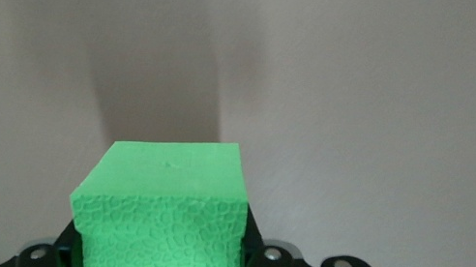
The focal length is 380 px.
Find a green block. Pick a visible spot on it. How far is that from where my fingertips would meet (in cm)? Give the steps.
Where the fingertips would meet: pixel (166, 232), depth: about 16.4 cm
Green block: pixel (160, 208), depth: about 12.3 cm
Ahead = object depth - fingertip depth = 12.3 - 16.4 = -4.1 cm
Right of the fingertips: about 0.1 cm
Down from the fingertips: about -2.4 cm
Total distance = sqrt(ahead^2 + right^2 + down^2) = sqrt((-4.1)^2 + 0.1^2 + (-2.4)^2) = 4.8 cm
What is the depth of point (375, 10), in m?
0.209
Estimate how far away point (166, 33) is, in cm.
21.9
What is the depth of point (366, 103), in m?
0.215
